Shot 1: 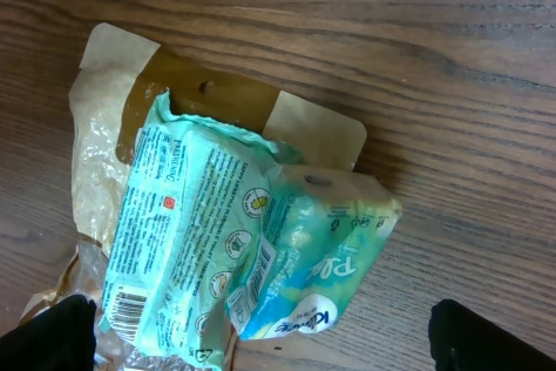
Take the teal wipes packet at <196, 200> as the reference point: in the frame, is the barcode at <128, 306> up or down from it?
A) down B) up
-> A)
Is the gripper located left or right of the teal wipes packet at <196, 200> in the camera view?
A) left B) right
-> B)
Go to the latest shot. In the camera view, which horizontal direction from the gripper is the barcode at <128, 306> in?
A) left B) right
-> A)
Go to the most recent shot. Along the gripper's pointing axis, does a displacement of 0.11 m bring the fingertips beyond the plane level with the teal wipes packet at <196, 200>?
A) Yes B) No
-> A)
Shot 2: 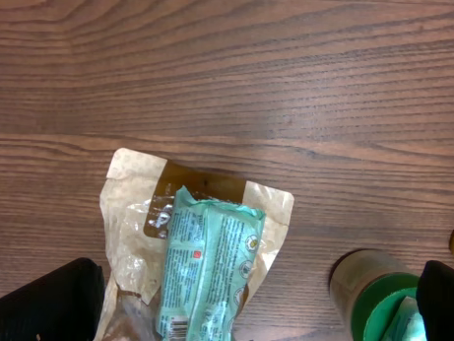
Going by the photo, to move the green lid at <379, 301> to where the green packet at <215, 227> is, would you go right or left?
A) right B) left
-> B)
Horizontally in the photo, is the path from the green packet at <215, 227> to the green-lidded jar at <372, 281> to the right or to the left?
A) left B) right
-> B)
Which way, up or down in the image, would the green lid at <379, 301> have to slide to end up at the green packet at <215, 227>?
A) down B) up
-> B)
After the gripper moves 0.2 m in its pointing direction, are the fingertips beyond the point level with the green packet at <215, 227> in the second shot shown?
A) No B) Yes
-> B)
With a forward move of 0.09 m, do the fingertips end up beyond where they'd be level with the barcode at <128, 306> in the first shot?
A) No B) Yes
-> B)
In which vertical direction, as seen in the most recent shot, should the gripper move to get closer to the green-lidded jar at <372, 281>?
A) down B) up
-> A)
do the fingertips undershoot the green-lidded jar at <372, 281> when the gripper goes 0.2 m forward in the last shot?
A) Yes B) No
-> B)
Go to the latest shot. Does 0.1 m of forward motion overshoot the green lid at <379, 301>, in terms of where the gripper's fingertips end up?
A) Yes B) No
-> A)
